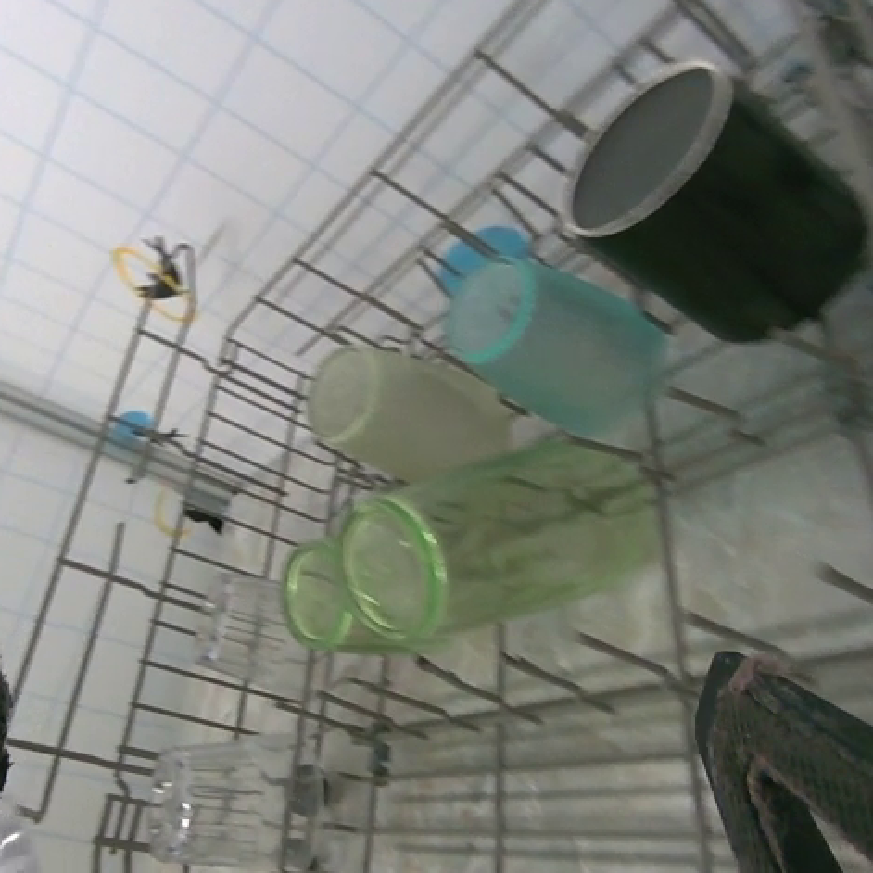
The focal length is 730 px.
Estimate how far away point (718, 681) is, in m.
0.09
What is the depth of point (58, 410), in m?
0.94
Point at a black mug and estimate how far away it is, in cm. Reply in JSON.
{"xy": [708, 188], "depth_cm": 26.6}
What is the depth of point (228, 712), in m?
0.74
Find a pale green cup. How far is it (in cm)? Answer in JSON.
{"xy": [403, 410], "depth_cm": 41.2}
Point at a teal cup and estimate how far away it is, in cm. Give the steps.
Pixel: (551, 345)
Edge pixels: (457, 295), (651, 392)
Size in the image = √((651 - 457)² + (392 - 295)²) = 217 px
Physical size ≈ 11.1 cm
Depth = focal length · physical size / size in the image = 730 · 11.1 / 217 = 37.3 cm
